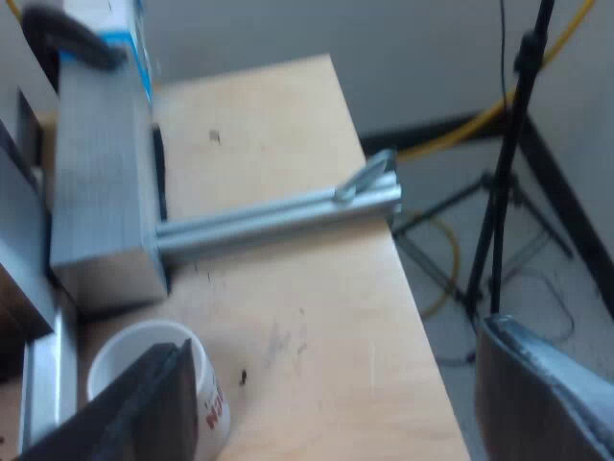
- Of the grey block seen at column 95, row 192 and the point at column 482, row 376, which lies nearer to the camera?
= point at column 482, row 376
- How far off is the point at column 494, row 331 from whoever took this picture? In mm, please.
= 107
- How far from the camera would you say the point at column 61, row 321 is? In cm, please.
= 49.3
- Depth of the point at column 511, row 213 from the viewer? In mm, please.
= 1611
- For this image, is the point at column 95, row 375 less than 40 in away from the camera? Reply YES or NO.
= YES
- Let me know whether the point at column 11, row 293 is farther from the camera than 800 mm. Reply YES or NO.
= NO
